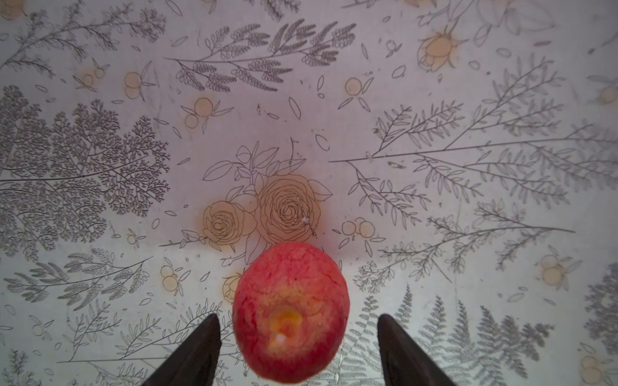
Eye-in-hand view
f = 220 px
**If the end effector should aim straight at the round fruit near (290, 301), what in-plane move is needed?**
4 mm to the left, 15 mm up

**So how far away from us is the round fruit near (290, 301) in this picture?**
about 86 mm

